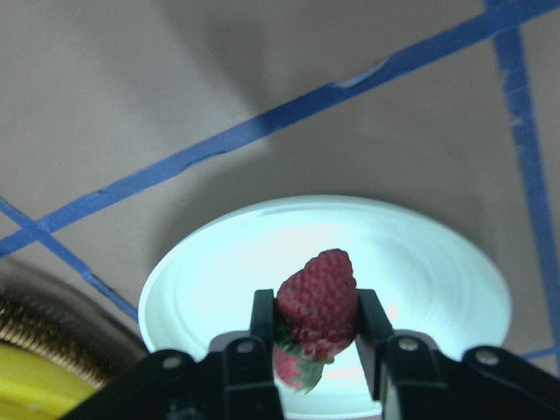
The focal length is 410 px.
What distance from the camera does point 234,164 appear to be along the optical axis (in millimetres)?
183

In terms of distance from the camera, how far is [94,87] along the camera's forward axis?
162 millimetres

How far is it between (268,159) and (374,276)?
0.090m

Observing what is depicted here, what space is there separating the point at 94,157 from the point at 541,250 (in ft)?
0.743

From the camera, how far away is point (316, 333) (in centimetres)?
13.0

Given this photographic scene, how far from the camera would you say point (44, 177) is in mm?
191

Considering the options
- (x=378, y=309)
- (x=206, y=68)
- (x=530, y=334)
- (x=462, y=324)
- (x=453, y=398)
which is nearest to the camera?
(x=453, y=398)

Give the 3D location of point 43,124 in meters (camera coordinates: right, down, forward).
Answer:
(-0.104, -0.036, 0.173)

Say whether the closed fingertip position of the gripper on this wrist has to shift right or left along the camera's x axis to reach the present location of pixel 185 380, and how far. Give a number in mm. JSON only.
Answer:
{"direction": "left", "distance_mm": 37}

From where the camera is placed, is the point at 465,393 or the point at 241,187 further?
the point at 241,187

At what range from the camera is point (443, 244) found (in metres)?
0.191

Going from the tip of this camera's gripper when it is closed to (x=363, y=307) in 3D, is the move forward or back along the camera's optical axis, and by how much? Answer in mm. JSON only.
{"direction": "back", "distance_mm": 24}

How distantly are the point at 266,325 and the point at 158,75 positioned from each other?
0.104 meters

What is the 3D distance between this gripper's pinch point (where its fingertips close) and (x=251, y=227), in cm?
5.2

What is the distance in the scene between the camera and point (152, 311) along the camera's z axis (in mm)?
222

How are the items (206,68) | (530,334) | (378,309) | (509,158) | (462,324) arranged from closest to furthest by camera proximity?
(378,309), (206,68), (509,158), (462,324), (530,334)

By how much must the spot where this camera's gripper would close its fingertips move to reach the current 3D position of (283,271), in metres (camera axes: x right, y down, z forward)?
(-0.013, -0.005, 0.060)

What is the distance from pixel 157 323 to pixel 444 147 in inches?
6.95

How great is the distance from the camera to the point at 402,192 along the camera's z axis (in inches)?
7.52

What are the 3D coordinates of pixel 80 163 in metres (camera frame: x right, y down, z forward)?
(-0.093, -0.021, 0.186)

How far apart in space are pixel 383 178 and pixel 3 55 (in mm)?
162

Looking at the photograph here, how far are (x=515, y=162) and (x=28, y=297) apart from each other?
0.280 m

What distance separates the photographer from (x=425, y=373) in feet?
0.309

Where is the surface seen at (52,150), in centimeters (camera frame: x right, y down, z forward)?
(-10.5, -2.6, 18.2)

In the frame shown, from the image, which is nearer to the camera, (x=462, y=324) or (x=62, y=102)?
(x=62, y=102)

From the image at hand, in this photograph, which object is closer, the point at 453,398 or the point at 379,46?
the point at 453,398

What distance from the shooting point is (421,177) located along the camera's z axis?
0.186m
